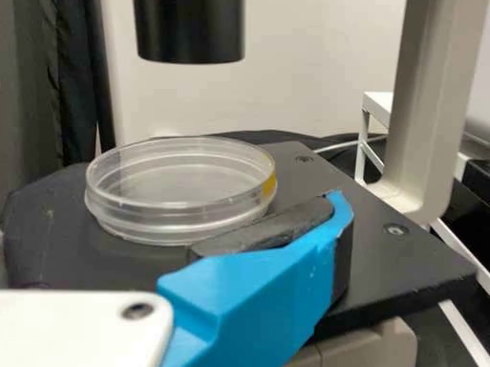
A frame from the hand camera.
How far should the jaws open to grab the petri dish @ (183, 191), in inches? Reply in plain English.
The real width of the petri dish @ (183, 191) is roughly 3.6 in.
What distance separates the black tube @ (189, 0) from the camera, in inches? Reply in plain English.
The range from the camera to the black tube @ (189, 0) is 6.1 in.
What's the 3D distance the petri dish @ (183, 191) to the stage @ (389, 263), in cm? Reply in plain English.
The distance of the petri dish @ (183, 191) from the stage @ (389, 263) is about 9.9 cm.
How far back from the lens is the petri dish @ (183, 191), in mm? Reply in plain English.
The z-distance from the camera to the petri dish @ (183, 191) is 204 mm.
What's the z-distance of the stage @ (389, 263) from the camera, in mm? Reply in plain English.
Measured from the camera, the stage @ (389, 263) is 183 mm away.
